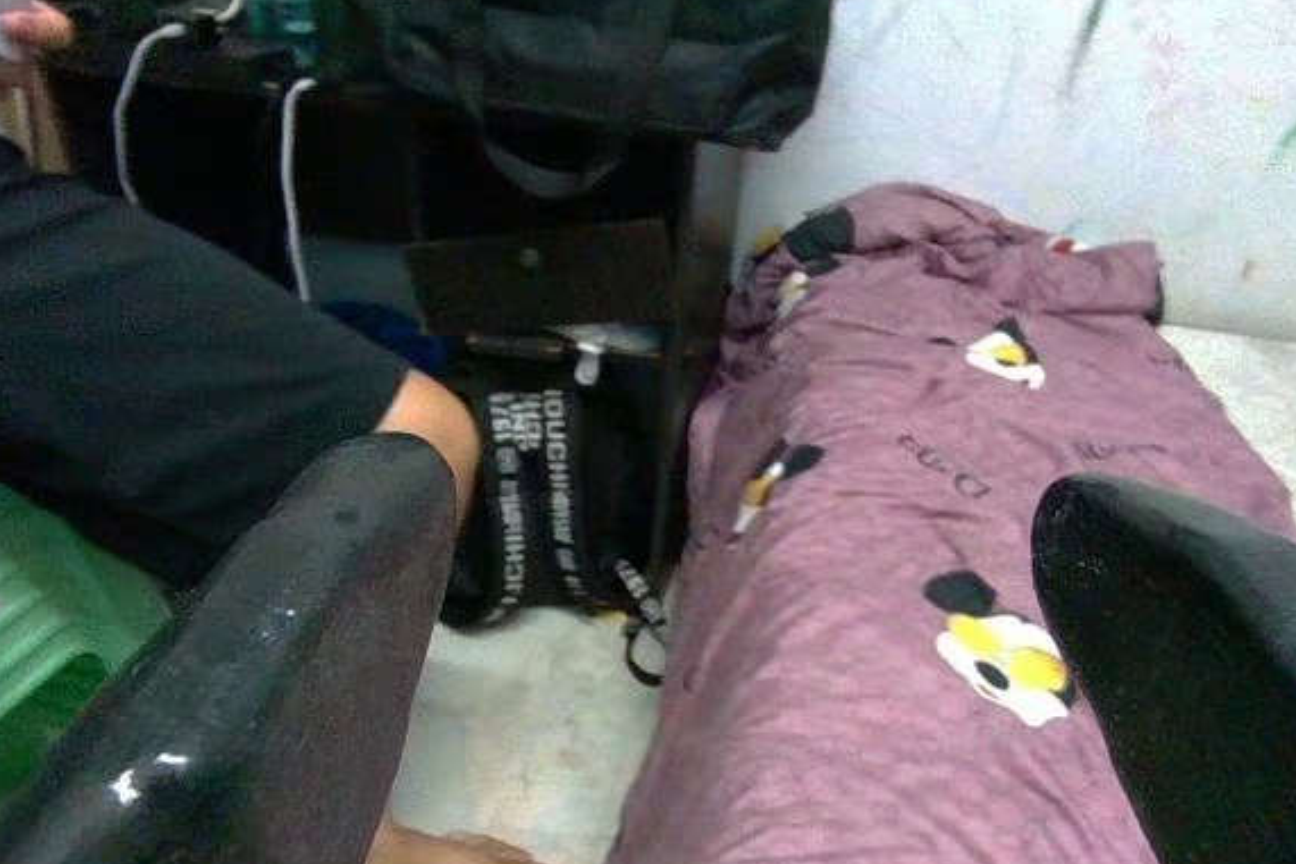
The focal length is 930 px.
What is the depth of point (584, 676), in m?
1.11
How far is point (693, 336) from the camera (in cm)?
105.1
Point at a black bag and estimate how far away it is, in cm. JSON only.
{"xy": [625, 19], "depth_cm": 78.0}
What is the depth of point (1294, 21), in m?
1.04
